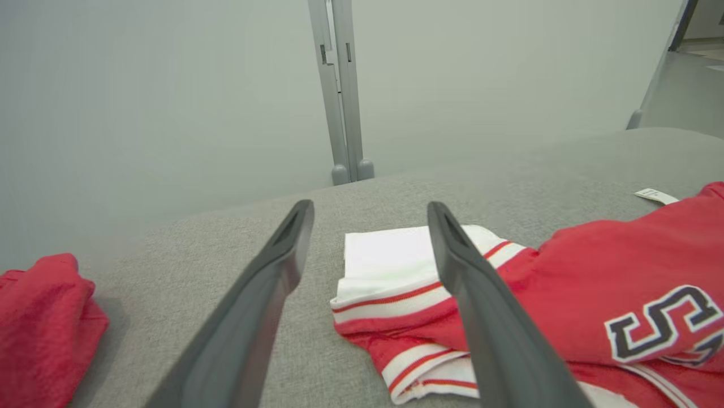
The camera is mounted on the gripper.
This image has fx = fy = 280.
Is the spot at (x=365, y=91) less than 0.3 m away from where the picture was taken? Answer yes or no.
No.
So is the spot at (x=603, y=211) further from the camera than 0.1 m, would you say? Answer yes or no.
Yes.
In terms of distance to the camera, which is greater: the spot at (x=67, y=323) or the spot at (x=234, y=60)?
The spot at (x=234, y=60).
Which one is farther, camera-wise: the spot at (x=212, y=219) or the spot at (x=97, y=71)?
The spot at (x=97, y=71).
